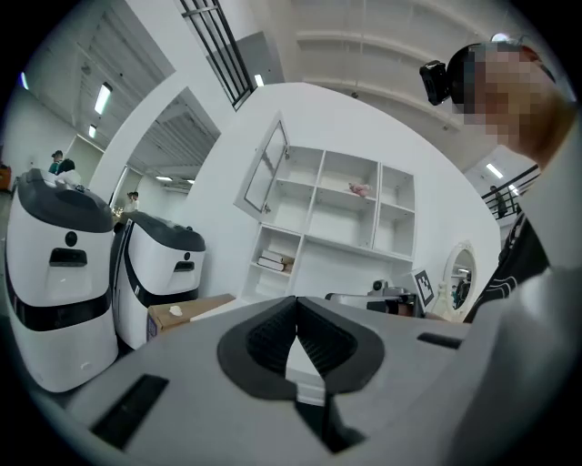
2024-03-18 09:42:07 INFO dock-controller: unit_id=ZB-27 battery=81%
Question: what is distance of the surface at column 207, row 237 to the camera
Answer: 115.8 cm

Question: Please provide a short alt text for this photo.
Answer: A wide-angle view over a dark gripper shows a white room with shelving, two rounded white machines and a person at the right.

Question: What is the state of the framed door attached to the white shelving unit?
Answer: It is open.

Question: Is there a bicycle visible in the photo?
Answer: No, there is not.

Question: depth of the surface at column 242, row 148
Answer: 133.3 cm

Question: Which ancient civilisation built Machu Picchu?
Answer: The Inca civilisation.

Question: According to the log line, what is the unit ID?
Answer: The unit ID given in the log line is ZB-27.

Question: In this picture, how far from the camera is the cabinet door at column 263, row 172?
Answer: 71.3 cm

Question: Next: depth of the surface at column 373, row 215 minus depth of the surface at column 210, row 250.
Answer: -35.3 cm

